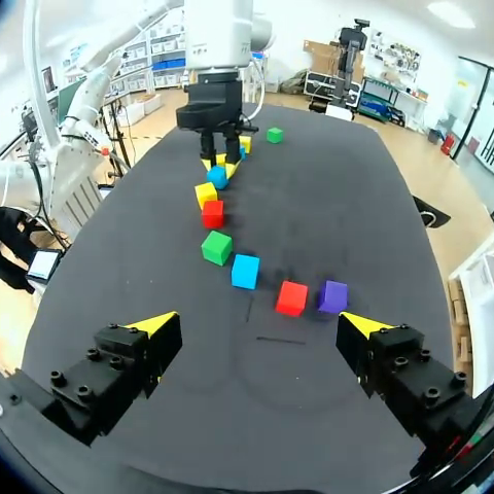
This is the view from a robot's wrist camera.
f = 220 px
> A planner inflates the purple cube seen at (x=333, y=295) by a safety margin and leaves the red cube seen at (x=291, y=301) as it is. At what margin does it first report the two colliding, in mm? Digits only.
19
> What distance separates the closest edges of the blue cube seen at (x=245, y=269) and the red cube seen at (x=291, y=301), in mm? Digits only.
30
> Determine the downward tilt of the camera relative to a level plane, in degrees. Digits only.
54
